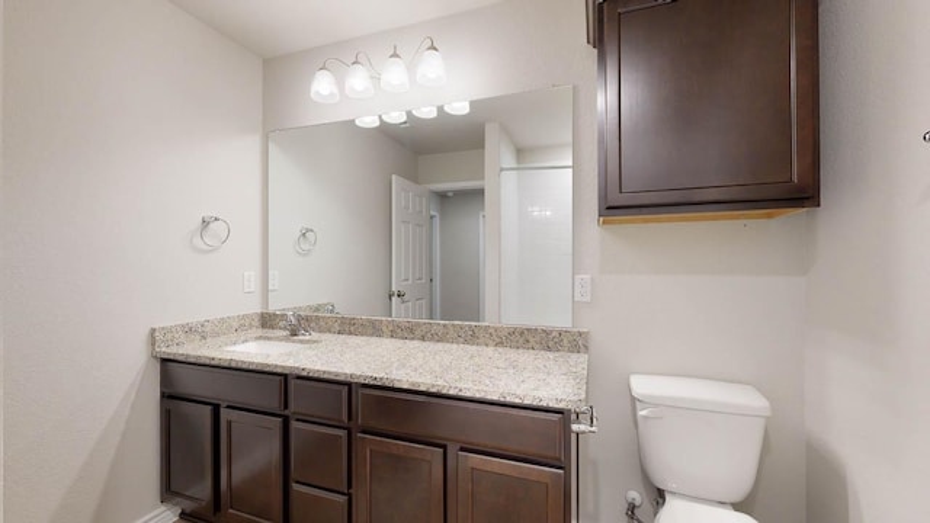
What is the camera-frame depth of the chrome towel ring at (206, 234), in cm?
214.3
